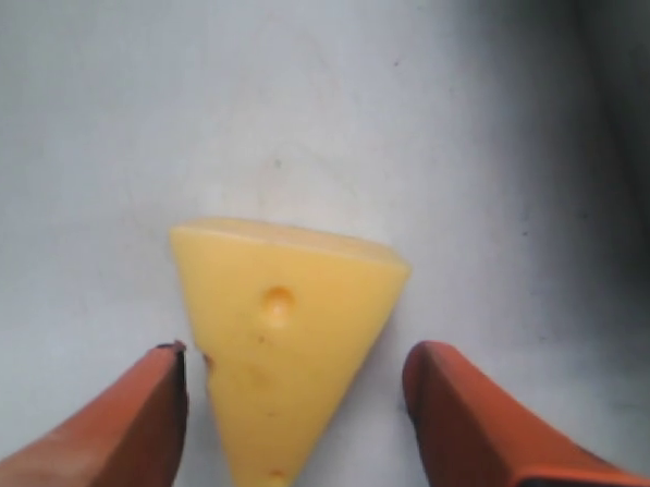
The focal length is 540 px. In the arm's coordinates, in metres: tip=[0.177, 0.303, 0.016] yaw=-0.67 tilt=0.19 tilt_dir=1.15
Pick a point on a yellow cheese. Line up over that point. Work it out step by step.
Yellow cheese: pixel (282, 349)
Going straight down, the gripper lands at: (303, 381)
Gap right in the picture ~ -0.004 m
Gap up in the picture ~ 0.010 m
Picture right, in the arm's axes = (cos(yaw), sin(yaw)) = (cos(-0.67), sin(-0.67)) = (0.784, -0.621)
Picture up, in the arm's axes = (-sin(yaw), cos(yaw)) = (0.621, 0.784)
Move = gap right * picture right + gap up * picture up = -0.004 * (0.784, -0.621) + 0.010 * (0.621, 0.784) = (0.003, 0.010) m
New position = tip + move = (0.177, 0.303) + (0.003, 0.010) = (0.180, 0.313) m
Length of the move = sqrt(0.003**2 + 0.010**2) = 0.010 m
Lined up already (within 0.02 m)? 0.010 < 0.02, so yes
